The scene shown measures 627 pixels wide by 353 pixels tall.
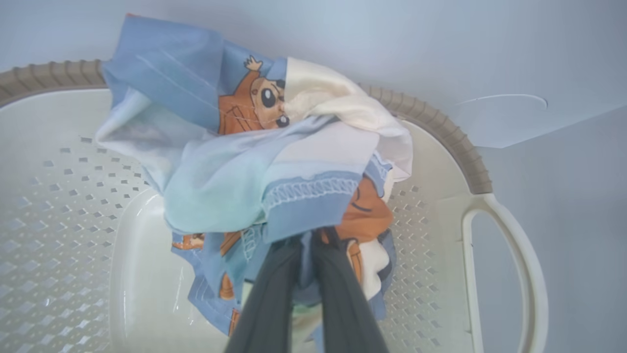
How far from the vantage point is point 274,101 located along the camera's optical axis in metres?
0.108

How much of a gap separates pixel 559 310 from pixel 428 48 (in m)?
0.344

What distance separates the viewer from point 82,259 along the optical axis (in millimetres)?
166

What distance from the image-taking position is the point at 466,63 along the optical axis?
0.143m

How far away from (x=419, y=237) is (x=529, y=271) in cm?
8.0

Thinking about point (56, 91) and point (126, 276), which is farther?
point (126, 276)

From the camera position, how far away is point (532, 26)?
0.112 m

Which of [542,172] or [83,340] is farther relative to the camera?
[542,172]

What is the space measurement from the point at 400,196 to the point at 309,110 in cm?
13.3

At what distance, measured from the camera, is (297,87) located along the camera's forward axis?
0.105 metres

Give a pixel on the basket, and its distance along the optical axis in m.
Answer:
(440, 132), 0.143 m

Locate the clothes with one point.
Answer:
(254, 162)

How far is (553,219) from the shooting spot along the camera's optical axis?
28.5 centimetres

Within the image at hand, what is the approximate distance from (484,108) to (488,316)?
0.726 feet

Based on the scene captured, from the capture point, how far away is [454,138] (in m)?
0.141

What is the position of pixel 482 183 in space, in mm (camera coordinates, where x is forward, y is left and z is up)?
(140, -101, -7)

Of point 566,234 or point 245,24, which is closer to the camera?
point 245,24

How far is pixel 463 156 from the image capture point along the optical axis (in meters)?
0.144

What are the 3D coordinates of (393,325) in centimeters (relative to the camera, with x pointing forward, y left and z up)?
(20.1, -6.8, -13.2)
